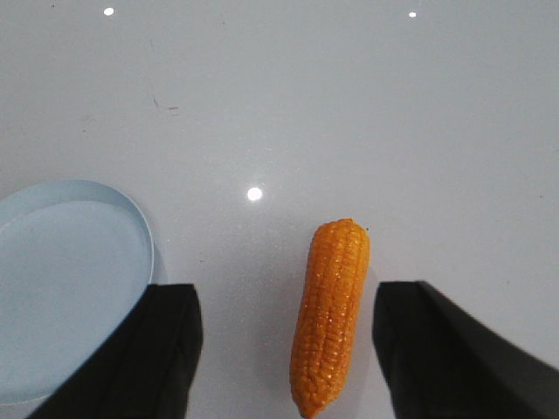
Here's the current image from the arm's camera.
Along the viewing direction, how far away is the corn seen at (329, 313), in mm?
284 mm

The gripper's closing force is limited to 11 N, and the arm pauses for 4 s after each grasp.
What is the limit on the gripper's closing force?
11 N

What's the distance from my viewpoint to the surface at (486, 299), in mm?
323 mm

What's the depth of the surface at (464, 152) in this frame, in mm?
389 mm

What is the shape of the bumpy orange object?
Elongated, with a tapered end

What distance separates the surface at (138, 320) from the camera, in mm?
96 mm

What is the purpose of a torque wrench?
A torque wrench is used to tighten a fastener to a specified torque.

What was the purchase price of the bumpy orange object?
The photo cannot show that.

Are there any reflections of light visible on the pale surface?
Yes, small bright spots of reflected light are visible on the surface.

